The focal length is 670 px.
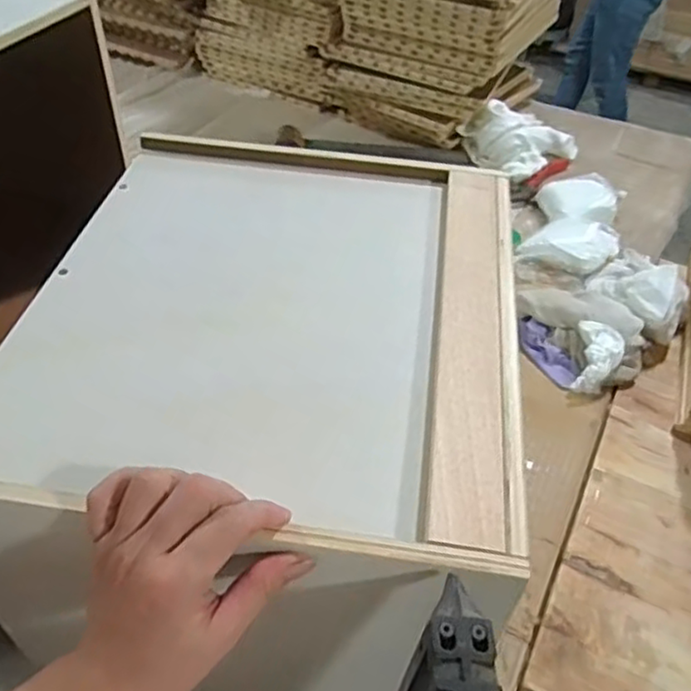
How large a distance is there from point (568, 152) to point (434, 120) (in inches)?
9.52

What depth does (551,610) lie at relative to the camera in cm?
60.0

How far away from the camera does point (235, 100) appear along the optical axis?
4.276 feet

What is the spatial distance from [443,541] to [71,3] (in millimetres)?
649

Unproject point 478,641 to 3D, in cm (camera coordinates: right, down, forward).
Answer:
(6.0, 13.4, 30.1)

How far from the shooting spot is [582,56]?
247.7 centimetres

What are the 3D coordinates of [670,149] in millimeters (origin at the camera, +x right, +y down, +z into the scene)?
(583, -350, 1193)

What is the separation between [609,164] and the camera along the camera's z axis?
3.853ft

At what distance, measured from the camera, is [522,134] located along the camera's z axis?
3.605ft

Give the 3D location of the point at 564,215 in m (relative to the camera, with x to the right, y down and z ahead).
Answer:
(0.326, -0.193, 0.991)

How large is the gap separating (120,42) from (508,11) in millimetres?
828

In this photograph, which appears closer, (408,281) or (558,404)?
(408,281)

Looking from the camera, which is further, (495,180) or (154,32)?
(154,32)

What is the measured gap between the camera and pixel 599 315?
2.647 ft

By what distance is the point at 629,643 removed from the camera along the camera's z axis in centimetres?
58.3

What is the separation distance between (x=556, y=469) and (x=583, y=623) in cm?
16.8

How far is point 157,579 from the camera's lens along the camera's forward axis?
0.30m

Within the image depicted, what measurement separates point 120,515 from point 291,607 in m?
0.22

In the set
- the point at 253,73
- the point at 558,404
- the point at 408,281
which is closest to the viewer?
the point at 408,281

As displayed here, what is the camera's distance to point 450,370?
0.43m

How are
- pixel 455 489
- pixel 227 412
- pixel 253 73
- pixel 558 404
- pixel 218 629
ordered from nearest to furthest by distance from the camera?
pixel 218 629 < pixel 455 489 < pixel 227 412 < pixel 558 404 < pixel 253 73

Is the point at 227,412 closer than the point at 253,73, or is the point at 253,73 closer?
the point at 227,412

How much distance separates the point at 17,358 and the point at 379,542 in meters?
0.27
